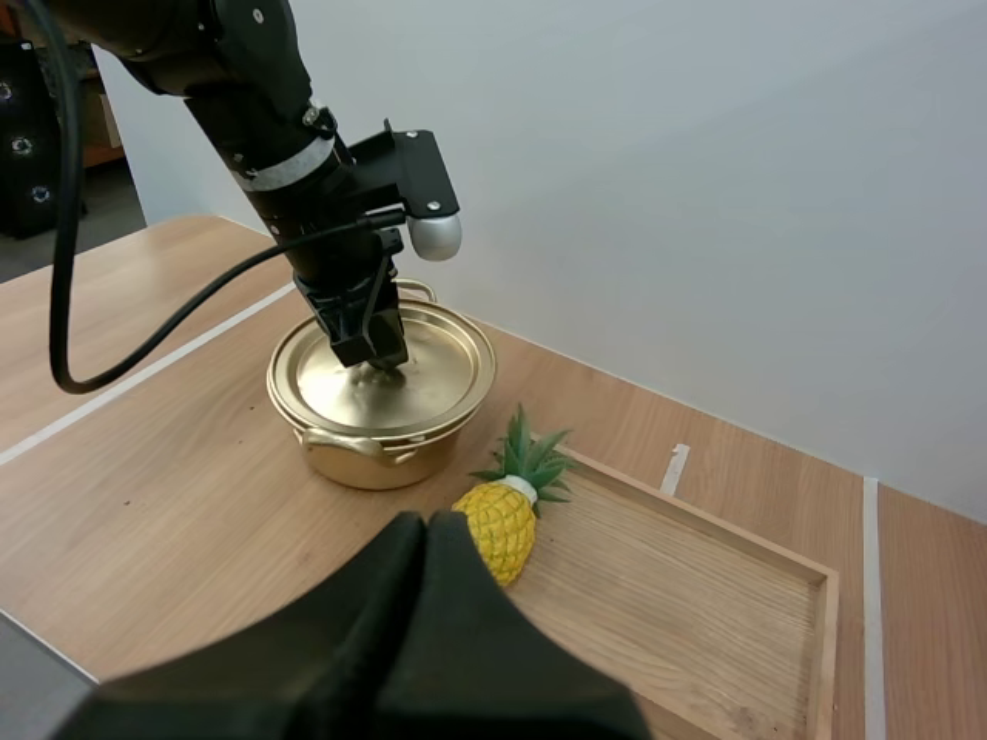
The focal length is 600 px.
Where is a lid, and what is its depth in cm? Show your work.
Location: (443, 381)
Edge pixels: (272, 396), (492, 351)
Apparent span = √((492 − 272)² + (396 − 351)²) = 225 px
Real span ≈ 17.2 cm
Depth = focal length × real span / apparent span = 600 × 17.2 / 225 = 45.9 cm
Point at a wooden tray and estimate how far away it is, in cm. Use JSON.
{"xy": [714, 620], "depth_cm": 40.4}
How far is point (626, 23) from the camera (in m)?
0.438
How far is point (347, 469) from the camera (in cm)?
43.2
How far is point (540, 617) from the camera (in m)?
0.389
